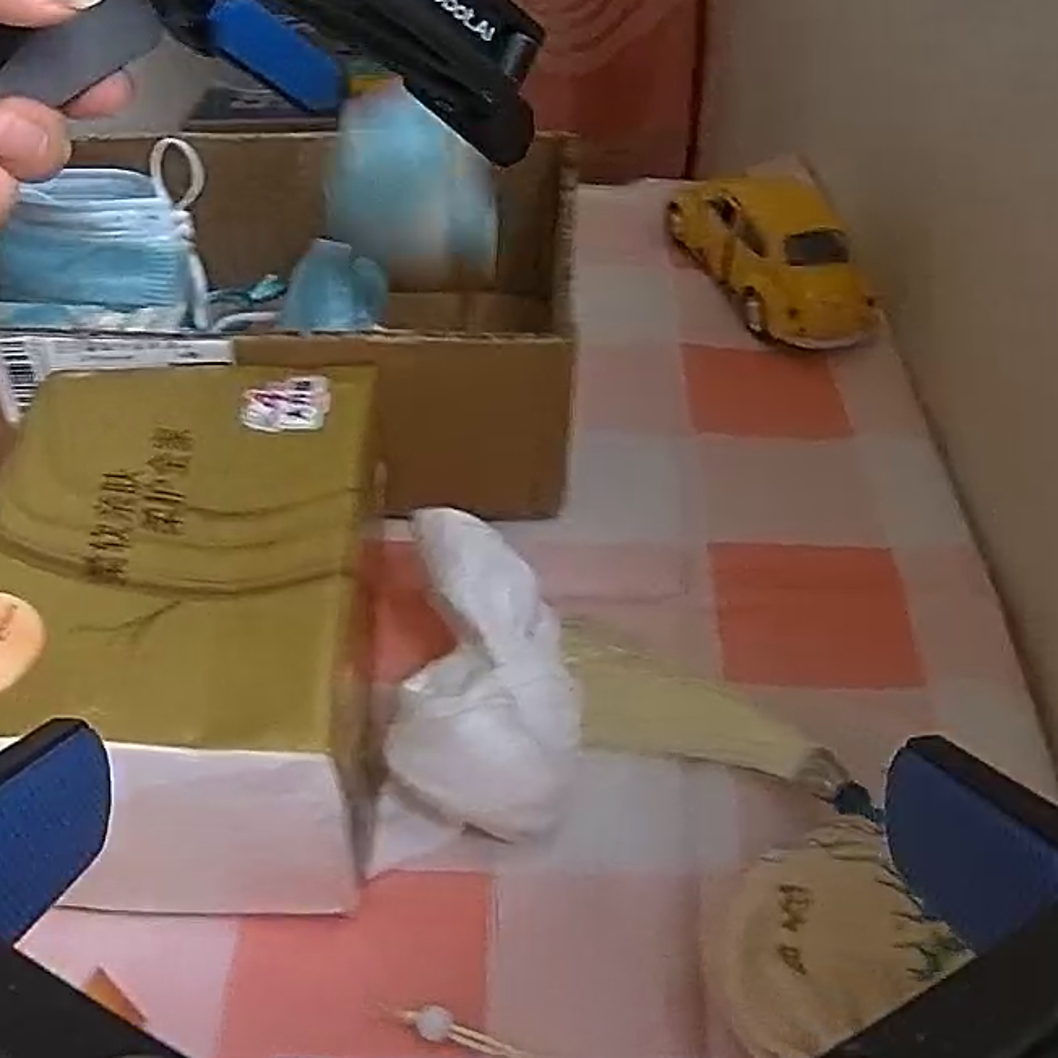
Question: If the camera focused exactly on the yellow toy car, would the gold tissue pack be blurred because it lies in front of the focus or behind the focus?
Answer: in front of the focus

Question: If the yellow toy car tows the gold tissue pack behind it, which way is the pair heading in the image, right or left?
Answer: right

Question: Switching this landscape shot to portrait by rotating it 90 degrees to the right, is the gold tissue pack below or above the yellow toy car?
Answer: above

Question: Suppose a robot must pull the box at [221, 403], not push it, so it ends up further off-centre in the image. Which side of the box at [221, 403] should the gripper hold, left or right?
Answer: left

